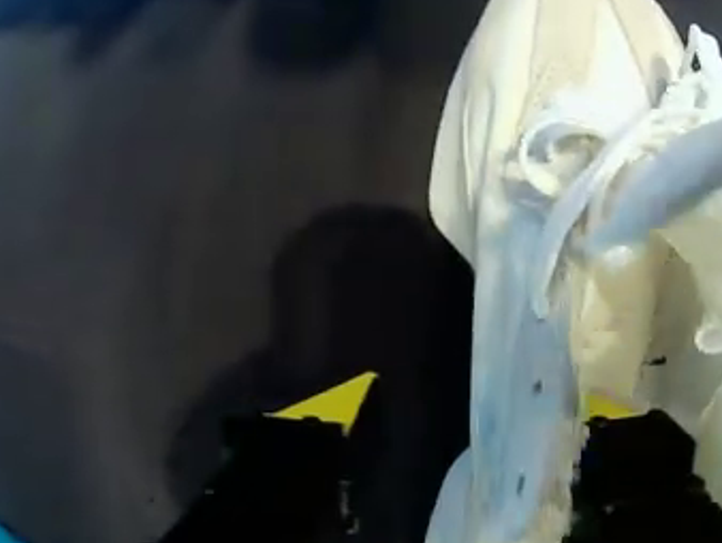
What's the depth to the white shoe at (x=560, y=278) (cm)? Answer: 8.1
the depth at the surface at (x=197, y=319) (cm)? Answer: 18.9
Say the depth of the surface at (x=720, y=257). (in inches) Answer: 2.8
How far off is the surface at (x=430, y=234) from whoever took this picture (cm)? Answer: 17.7
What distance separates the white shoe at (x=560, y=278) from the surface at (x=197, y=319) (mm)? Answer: 156
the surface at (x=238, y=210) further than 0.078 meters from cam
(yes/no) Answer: yes
